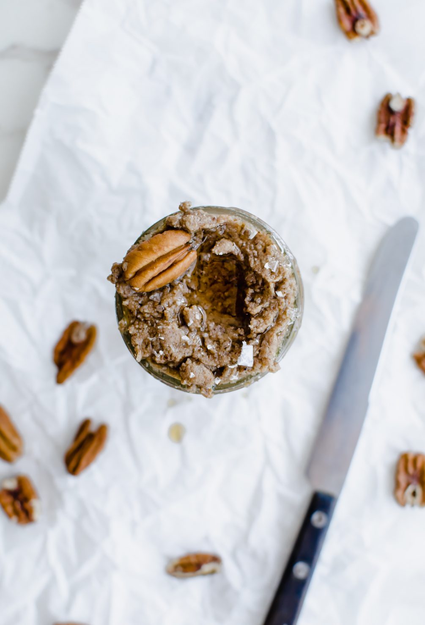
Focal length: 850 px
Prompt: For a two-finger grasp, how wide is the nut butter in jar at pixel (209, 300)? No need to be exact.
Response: Something like 7 cm.

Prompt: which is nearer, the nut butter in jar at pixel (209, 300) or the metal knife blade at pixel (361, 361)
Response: The closer one is the nut butter in jar.

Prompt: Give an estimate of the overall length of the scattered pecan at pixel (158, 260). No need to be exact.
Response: Maybe 3 cm.

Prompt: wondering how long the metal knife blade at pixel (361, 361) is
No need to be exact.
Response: Somewhere around 13 cm.

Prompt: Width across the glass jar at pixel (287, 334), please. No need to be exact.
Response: Something like 7 cm.

